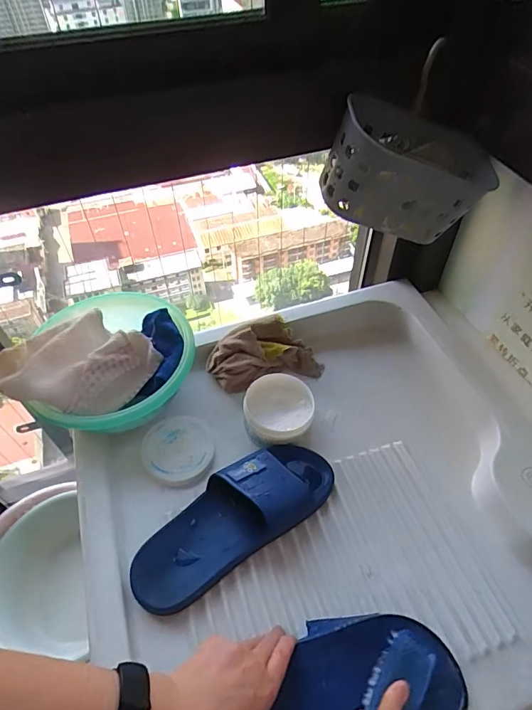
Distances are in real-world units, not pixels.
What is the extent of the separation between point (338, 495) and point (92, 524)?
0.645m

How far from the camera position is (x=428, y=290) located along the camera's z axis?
31.06 inches

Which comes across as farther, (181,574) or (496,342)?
(496,342)

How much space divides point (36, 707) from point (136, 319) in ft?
1.543

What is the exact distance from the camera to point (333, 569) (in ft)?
1.671

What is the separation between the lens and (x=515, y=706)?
446 mm

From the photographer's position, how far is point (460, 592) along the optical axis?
504 mm

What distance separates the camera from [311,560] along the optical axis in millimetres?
517

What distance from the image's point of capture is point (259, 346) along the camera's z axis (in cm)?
67.6

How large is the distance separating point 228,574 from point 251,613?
0.047 metres

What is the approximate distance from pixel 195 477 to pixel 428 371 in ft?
1.215

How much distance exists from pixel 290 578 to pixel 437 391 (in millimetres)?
329

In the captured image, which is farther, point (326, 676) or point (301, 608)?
point (301, 608)

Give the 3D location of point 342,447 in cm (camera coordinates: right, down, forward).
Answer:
(10.7, 12.9, 61.7)

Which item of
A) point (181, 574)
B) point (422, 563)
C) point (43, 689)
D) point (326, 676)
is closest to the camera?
point (43, 689)

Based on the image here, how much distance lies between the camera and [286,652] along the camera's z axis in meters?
0.416

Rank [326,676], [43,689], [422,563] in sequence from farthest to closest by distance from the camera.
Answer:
[422,563], [326,676], [43,689]

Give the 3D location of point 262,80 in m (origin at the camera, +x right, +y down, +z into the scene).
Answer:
(-0.005, -0.348, 0.561)

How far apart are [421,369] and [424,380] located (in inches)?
0.78

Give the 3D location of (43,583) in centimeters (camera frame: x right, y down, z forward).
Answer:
(-46.2, 47.5, 91.9)

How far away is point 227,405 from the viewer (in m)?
0.644

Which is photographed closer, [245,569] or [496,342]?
[245,569]

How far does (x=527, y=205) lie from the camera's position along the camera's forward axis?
57.0 cm
